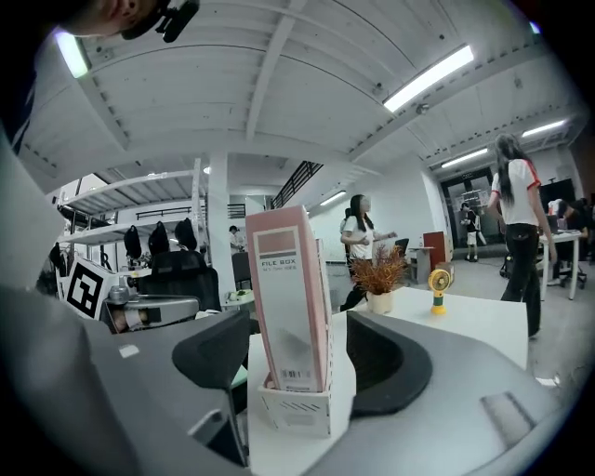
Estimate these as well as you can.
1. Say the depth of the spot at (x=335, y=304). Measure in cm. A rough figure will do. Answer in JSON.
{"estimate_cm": 225}
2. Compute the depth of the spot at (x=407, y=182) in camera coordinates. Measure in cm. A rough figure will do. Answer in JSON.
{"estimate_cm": 249}
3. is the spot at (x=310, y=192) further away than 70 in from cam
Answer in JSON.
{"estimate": true}
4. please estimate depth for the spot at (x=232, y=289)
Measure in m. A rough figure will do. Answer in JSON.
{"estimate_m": 1.60}
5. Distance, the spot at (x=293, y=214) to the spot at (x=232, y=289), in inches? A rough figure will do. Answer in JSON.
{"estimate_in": 71}
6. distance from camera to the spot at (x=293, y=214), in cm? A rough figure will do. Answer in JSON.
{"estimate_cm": 11}
